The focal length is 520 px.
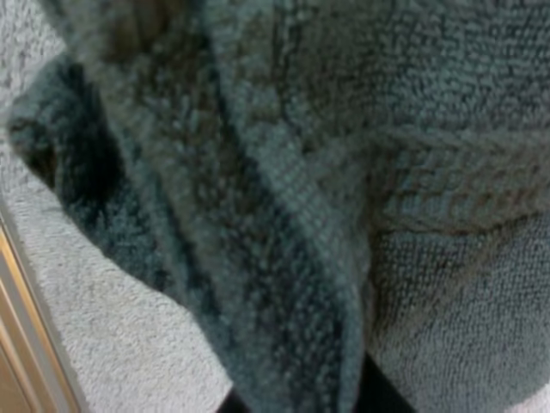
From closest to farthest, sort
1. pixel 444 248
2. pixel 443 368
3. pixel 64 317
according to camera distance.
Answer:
pixel 444 248 < pixel 443 368 < pixel 64 317

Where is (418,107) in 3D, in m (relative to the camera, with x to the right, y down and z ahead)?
(0.028, -0.023, 0.110)

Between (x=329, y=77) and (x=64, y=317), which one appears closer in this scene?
(x=329, y=77)

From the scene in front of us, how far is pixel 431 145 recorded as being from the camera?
11.2cm

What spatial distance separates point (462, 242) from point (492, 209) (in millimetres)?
10

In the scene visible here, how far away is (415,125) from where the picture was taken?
0.111 metres

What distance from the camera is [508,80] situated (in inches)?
4.33

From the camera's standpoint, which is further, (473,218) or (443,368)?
(443,368)

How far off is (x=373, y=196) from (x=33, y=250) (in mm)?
126

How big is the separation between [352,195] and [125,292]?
0.109 m

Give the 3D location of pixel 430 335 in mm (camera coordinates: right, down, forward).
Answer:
(38, 32, 140)

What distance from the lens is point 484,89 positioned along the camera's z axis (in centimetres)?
11.0

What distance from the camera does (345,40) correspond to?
104mm

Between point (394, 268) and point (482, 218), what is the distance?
0.023m

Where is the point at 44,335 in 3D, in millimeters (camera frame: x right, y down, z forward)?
(-93, 46, 203)

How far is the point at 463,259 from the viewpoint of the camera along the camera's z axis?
0.127 metres

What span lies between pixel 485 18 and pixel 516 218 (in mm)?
48

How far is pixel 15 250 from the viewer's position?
0.182m

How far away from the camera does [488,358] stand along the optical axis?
0.477 ft

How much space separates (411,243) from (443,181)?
17 mm

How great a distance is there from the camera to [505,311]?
13.9 centimetres

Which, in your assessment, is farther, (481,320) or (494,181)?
(481,320)

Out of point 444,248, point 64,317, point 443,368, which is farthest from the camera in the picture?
point 64,317
